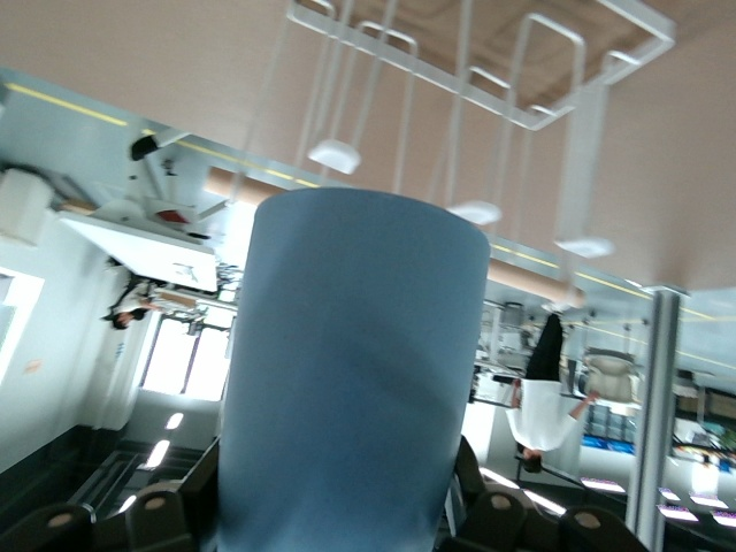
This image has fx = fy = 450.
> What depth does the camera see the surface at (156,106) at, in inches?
20.5 inches.
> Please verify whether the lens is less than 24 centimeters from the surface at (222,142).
No.
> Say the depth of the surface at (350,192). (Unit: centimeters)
10.2 centimeters.
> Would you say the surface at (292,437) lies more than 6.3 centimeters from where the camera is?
Yes.
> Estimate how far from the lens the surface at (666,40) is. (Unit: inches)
11.1 inches.
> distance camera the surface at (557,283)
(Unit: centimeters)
29.5 centimeters.
